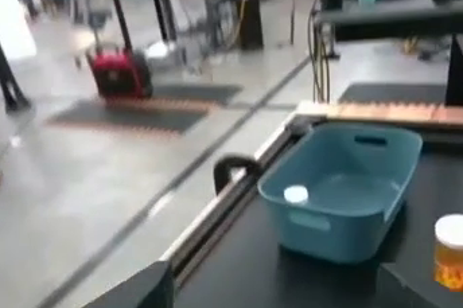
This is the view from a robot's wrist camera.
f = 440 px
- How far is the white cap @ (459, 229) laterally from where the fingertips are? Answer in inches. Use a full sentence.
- The lateral shift required before the jaws line up with the white cap @ (459, 229) is 7.7 in right.
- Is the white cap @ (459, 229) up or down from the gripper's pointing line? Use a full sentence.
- To aim directly at the white cap @ (459, 229), the end effector must shift, in its own frame, down.
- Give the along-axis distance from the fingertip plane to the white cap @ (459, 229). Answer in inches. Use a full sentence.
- To be level with the white cap @ (459, 229), the gripper must still advance 10.9 in.
